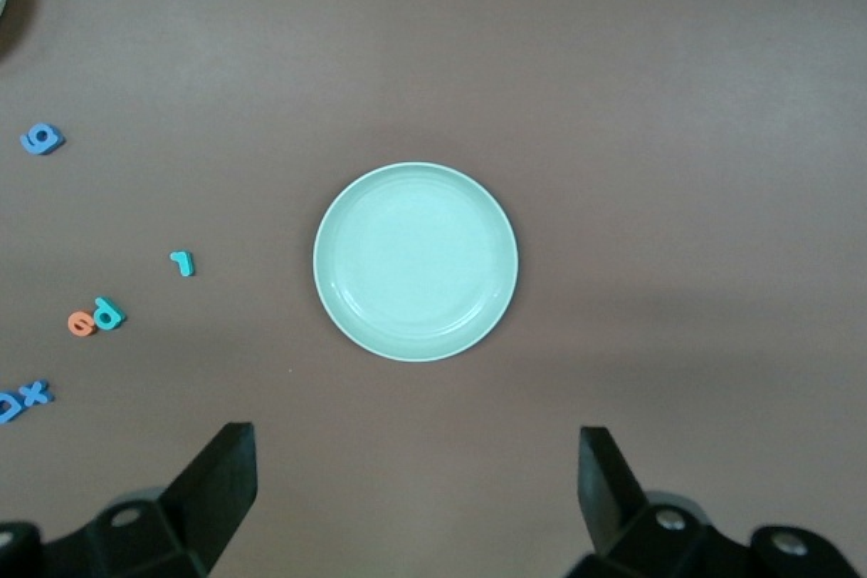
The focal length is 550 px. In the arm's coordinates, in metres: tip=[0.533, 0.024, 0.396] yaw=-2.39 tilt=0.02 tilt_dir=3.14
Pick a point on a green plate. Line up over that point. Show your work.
Green plate: pixel (416, 261)
Spot straight below the gripper: (438, 247)
Offset right in the image ≈ -0.024 m
Offset up in the image ≈ -0.014 m
Image right, in the arm's axes = (cos(yaw), sin(yaw)) = (cos(-2.39), sin(-2.39)) = (-0.731, -0.683)
Image up, in the arm's axes = (-sin(yaw), cos(yaw)) = (0.683, -0.731)
Move = offset right × image right + offset up × image up = -0.024 × (-0.731, -0.683) + (-0.014) × (0.683, -0.731) = (0.008, 0.027) m
Goal = tip + move = (0.533, 0.024) + (0.008, 0.027) = (0.541, 0.051) m
Length of the move = √(0.008² + 0.027²) = 0.028 m
Lined up already (within 0.02 m)? 0.028 ≥ 0.02, so no
